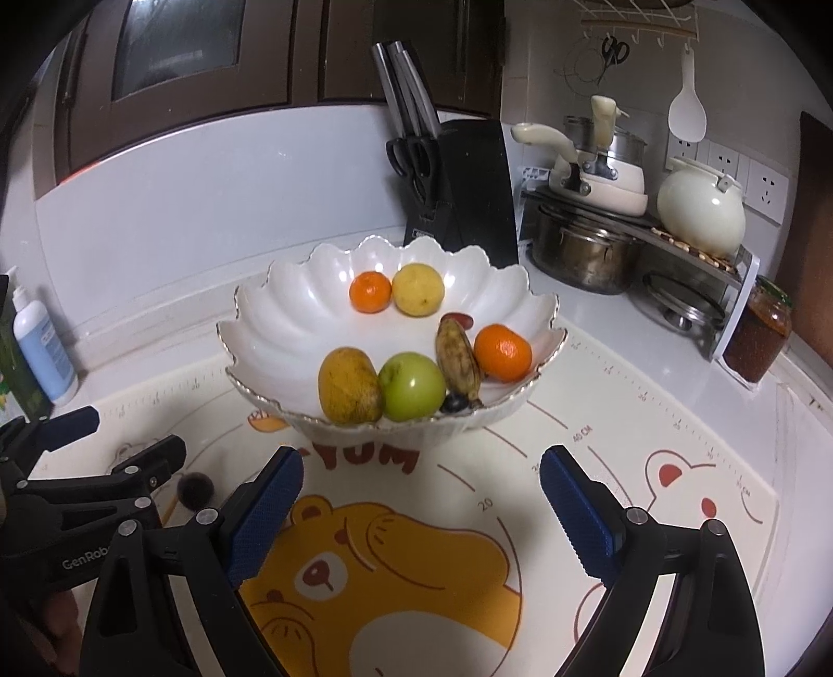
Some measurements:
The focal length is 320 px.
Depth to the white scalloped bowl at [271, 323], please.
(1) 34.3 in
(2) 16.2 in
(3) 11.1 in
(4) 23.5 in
3
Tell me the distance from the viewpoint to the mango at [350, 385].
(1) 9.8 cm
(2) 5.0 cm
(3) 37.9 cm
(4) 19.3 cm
4
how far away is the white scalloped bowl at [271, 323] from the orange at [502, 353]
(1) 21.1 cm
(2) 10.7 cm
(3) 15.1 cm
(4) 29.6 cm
1
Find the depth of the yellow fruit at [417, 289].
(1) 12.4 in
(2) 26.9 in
1
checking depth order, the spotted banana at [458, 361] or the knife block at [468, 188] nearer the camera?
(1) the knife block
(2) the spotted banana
2
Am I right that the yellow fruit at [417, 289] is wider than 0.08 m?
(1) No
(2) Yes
1
